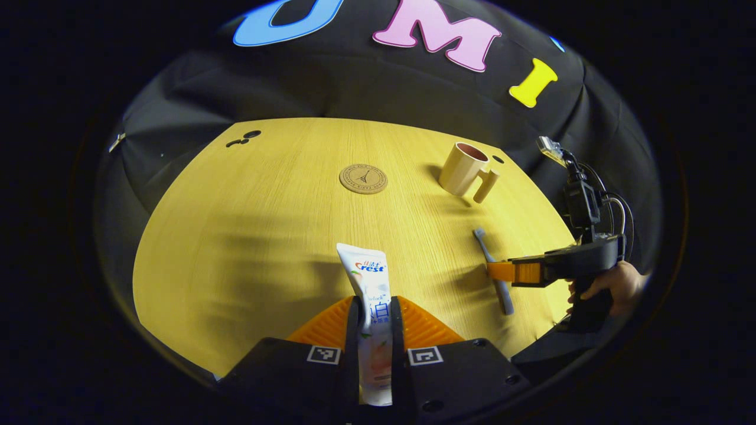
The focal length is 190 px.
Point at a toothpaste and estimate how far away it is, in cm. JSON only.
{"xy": [363, 261], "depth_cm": 14.0}
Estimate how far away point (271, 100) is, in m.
0.424
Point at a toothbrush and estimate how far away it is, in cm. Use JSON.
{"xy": [479, 232], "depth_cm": 32.1}
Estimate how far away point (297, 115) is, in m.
0.508
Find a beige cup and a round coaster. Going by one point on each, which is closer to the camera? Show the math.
Beige cup: at (465, 161), depth ~ 31.4 cm
Round coaster: at (363, 179), depth ~ 36.2 cm
Comparison: 31.4 < 36.2
Closer to the camera: beige cup
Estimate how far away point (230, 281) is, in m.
0.178
